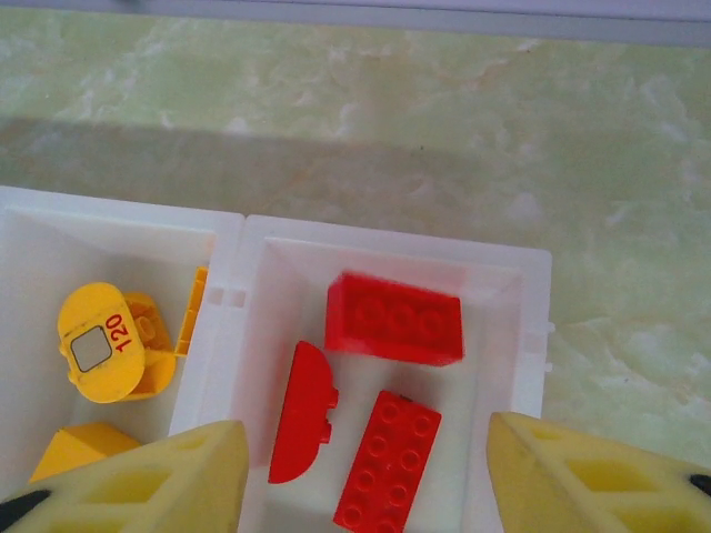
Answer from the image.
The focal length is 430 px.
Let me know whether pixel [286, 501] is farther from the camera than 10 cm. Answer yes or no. Yes
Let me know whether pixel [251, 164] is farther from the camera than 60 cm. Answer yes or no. No
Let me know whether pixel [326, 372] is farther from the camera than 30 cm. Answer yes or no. No
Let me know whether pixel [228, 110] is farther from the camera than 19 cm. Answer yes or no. Yes
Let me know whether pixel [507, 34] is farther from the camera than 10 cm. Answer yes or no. Yes
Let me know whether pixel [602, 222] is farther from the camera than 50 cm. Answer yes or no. No
